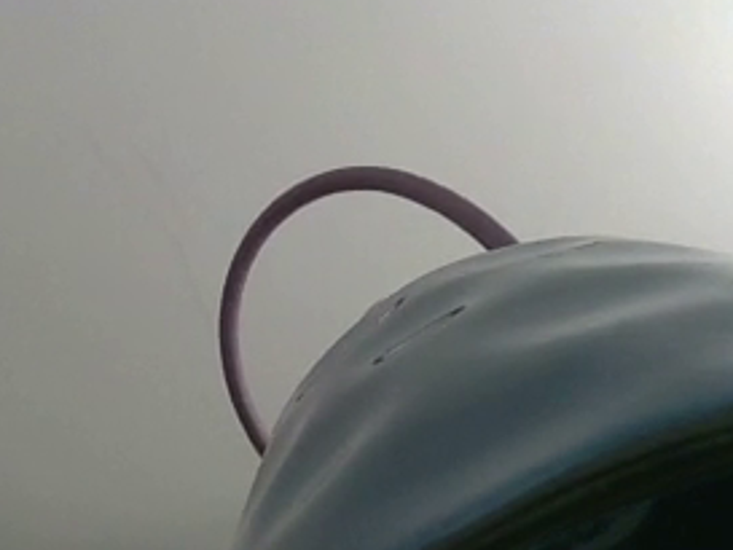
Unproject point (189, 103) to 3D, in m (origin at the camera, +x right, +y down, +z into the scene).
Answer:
(-0.105, -0.101, 0.613)

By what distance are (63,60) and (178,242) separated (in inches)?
5.02

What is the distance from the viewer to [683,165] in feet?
2.137

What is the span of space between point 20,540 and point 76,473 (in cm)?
5.6

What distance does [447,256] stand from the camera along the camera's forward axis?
64.4cm

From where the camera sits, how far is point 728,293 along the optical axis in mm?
95

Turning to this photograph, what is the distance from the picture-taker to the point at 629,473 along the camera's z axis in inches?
2.69

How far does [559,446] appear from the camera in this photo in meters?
0.073

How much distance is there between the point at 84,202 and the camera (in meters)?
0.612

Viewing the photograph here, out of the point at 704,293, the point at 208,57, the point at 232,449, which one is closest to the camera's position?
the point at 704,293

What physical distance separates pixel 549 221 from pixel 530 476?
1.922 ft

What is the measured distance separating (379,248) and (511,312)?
1.756ft

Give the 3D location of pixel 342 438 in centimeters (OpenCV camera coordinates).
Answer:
(-0.2, 1.5, 9.7)

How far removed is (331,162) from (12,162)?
190 millimetres

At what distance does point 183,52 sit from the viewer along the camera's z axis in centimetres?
60.8

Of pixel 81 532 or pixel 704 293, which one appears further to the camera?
pixel 81 532

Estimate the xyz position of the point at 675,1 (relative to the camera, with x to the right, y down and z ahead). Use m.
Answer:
(0.176, -0.159, 0.635)

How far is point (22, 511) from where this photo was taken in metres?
0.634

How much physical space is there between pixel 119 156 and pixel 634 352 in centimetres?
55.9

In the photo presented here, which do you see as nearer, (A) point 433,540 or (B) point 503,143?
(A) point 433,540

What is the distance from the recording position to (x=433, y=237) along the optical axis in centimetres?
64.2

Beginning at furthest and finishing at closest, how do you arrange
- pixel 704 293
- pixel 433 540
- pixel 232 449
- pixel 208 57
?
1. pixel 232 449
2. pixel 208 57
3. pixel 704 293
4. pixel 433 540

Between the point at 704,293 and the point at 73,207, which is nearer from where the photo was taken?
the point at 704,293
